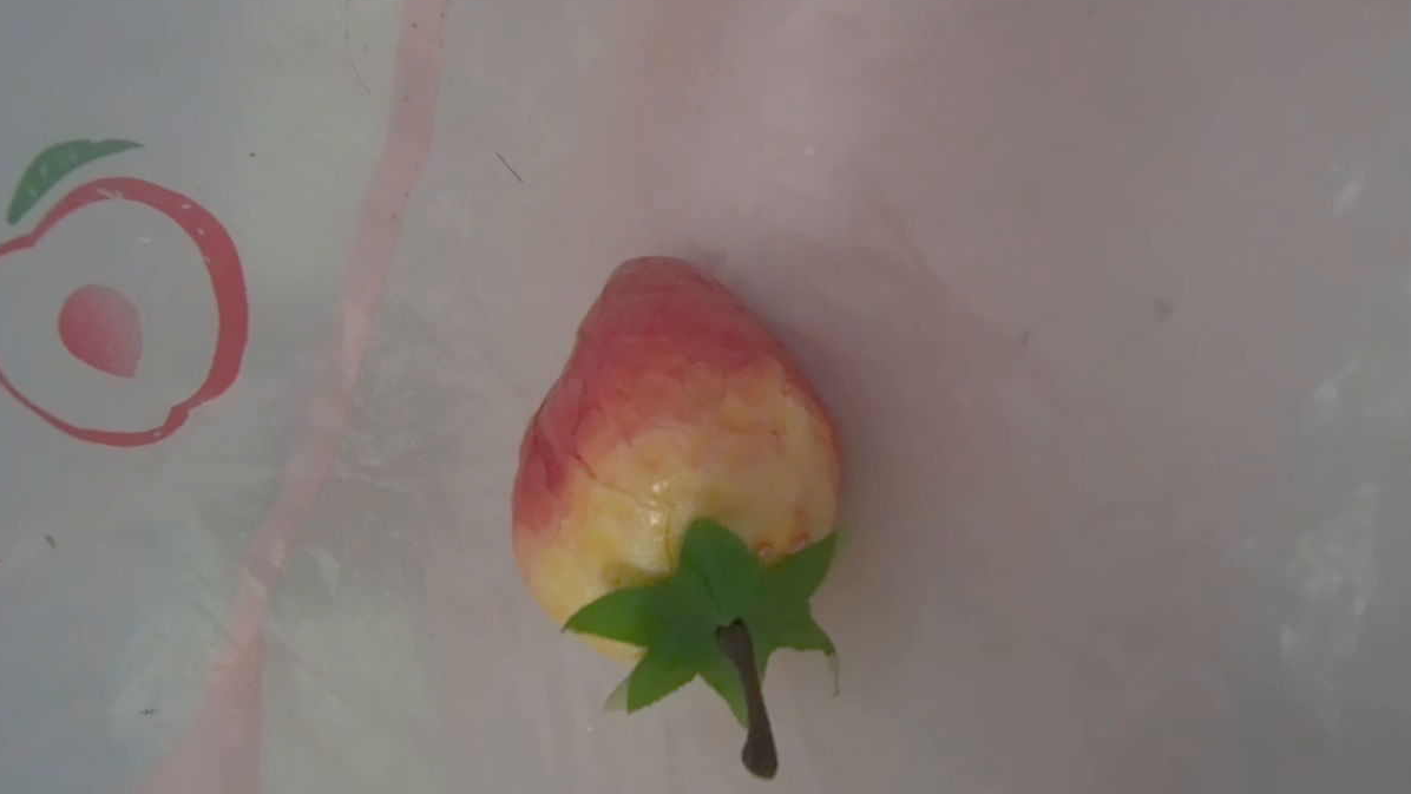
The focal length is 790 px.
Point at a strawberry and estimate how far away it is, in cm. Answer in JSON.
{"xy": [677, 460], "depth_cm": 11.8}
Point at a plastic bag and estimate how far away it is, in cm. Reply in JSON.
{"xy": [1166, 37], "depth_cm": 10.5}
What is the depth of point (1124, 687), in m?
0.114
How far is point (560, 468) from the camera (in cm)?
12.6
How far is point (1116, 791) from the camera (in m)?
0.115
